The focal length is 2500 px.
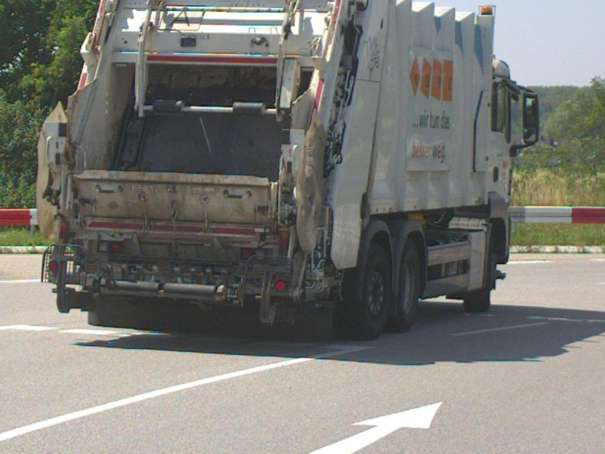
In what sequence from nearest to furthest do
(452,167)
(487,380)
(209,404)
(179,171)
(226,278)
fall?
(209,404)
(487,380)
(226,278)
(179,171)
(452,167)

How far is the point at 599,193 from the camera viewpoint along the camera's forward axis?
54419 mm

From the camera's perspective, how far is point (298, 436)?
1542 centimetres

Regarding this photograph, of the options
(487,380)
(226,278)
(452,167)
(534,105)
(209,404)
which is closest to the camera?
(209,404)

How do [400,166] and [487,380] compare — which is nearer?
[487,380]

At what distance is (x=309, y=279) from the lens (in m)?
22.0

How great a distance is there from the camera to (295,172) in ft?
76.3

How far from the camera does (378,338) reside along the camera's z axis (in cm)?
2423

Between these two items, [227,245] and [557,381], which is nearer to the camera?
[557,381]

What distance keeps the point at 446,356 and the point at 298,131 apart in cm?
256

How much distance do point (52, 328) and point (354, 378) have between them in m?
5.39

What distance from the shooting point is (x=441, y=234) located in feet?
85.6

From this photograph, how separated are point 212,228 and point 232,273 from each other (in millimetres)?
514

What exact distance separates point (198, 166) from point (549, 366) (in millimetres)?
3905

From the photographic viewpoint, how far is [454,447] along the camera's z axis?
1502cm

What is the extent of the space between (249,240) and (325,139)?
1.13m

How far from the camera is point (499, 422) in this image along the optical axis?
1691 cm

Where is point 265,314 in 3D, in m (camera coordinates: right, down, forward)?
(-0.35, 0.81, 23.25)

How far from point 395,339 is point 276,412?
7.55m

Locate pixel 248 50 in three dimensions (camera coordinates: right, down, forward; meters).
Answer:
(-0.50, -1.62, 23.23)

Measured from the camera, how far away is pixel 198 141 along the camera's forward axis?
23746 millimetres

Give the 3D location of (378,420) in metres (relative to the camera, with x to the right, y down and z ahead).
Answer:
(0.50, 1.27, 16.58)
